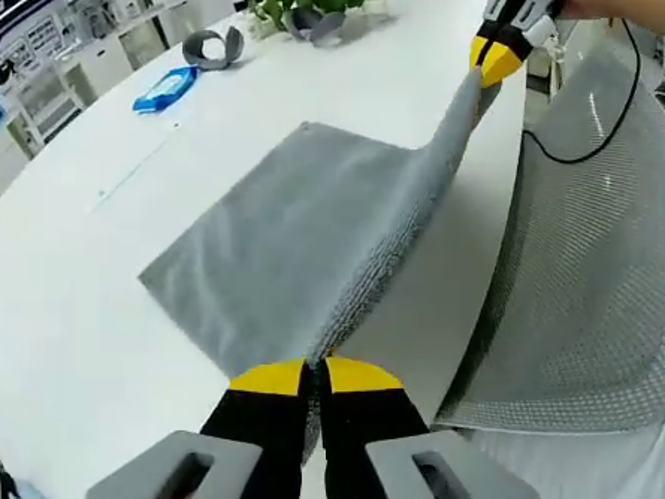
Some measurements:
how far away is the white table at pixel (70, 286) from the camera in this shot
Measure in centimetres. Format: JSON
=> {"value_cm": 35.3}
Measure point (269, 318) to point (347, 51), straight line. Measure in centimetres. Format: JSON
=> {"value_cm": 61.8}
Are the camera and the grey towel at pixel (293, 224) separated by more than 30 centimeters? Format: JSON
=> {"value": true}
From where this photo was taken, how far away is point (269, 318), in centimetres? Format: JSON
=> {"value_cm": 30.2}
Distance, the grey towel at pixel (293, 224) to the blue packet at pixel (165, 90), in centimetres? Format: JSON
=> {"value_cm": 54.7}
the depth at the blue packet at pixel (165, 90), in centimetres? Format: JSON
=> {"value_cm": 60.3}
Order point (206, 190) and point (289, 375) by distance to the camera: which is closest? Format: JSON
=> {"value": "point (289, 375)"}
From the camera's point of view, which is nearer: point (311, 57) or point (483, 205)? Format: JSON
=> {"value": "point (483, 205)"}
